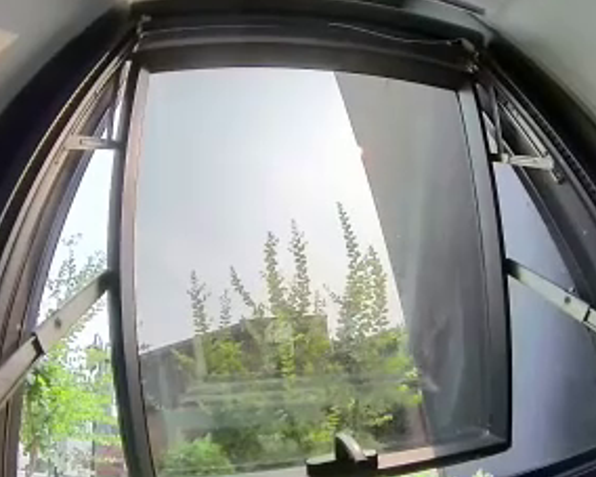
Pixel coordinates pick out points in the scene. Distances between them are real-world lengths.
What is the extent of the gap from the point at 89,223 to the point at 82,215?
1.6 centimetres

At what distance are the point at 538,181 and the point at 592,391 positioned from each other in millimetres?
387

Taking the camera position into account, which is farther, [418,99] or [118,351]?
[418,99]

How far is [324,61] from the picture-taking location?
2.118 feet

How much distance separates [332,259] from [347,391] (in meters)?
0.232

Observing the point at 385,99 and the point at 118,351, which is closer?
the point at 118,351

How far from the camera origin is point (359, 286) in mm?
543

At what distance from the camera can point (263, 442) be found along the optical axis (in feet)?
1.482

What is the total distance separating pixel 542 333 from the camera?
0.484 m

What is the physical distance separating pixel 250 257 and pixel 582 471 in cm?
51.0

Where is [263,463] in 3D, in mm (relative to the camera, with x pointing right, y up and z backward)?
(-69, -365, -441)

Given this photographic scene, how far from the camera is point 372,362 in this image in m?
0.508

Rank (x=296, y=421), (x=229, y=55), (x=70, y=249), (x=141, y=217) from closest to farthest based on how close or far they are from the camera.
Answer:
(x=70, y=249) → (x=296, y=421) → (x=141, y=217) → (x=229, y=55)

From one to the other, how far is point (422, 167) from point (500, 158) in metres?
0.155

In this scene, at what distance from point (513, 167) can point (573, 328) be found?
32.6cm

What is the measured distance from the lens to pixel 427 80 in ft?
2.213

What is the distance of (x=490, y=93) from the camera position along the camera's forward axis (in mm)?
601

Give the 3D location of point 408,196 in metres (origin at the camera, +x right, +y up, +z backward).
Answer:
(0.207, 0.087, -0.605)

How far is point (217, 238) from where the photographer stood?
541 mm

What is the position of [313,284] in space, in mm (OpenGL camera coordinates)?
(26, -77, -537)

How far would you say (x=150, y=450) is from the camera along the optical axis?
0.426 metres

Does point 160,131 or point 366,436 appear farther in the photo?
point 160,131

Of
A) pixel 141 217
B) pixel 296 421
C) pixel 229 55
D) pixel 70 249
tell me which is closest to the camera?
pixel 70 249
